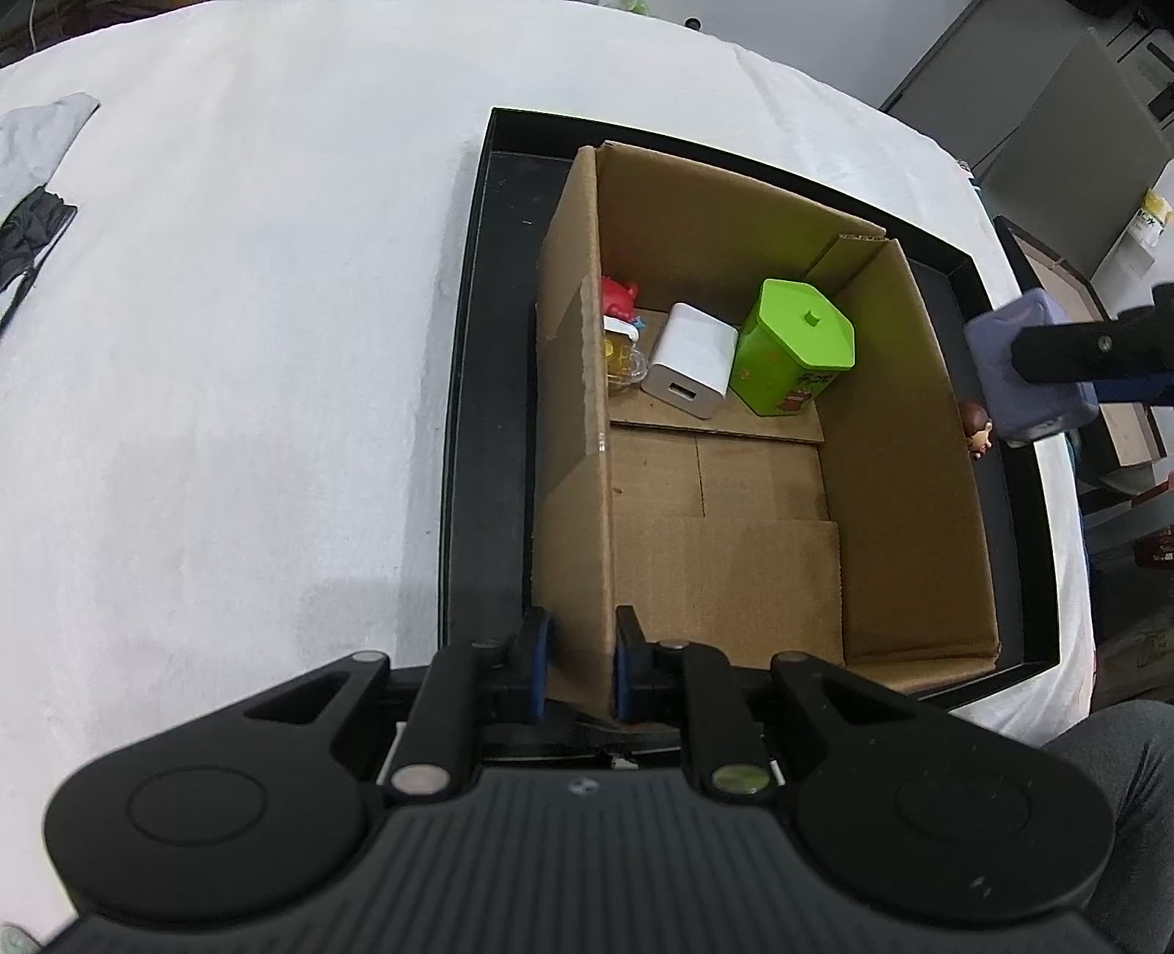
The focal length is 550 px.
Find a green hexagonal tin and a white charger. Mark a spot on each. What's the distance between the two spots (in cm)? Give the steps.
Green hexagonal tin: pixel (800, 342), depth: about 22.6 cm
White charger: pixel (690, 360), depth: about 23.9 cm
Gap across the image: about 5.0 cm
Depth gap = 23.9 - 22.6 = 1.3 cm
Distance = sqrt(gap across the image^2 + depth gap^2) = sqrt(5.0^2 + 1.3^2) = 5.2 cm
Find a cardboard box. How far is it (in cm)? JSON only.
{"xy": [910, 456], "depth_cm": 20.9}
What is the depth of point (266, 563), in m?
0.201
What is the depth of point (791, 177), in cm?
31.8
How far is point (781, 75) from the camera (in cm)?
43.0
